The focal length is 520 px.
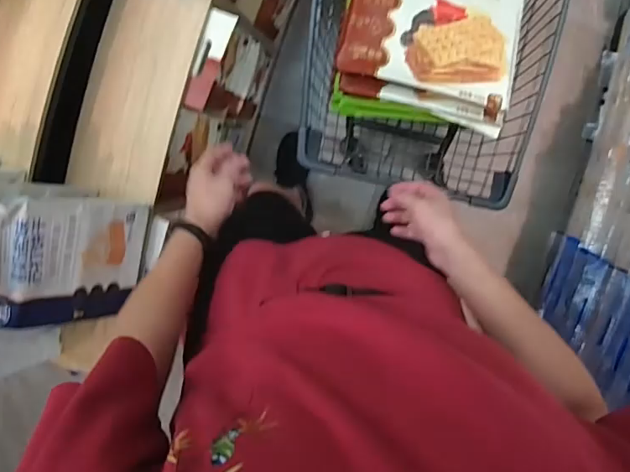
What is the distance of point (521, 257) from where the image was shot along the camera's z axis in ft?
5.023

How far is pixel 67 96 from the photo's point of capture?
2.719 feet

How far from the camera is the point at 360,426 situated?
0.293m

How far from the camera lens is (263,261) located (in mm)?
590

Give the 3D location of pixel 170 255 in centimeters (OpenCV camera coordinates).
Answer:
(-16.1, 2.4, 56.6)

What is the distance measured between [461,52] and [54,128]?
71.0 centimetres

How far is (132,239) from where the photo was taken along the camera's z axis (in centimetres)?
87.5

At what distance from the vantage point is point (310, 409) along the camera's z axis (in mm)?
311

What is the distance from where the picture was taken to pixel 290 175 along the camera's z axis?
148.1 cm

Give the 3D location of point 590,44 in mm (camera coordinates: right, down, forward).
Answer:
(904, -611, 1444)

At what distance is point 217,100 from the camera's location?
3.691ft

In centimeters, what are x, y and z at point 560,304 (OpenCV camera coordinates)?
(64.8, 19.8, 127.2)

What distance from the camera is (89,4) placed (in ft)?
2.546

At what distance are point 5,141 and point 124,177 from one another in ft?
0.767
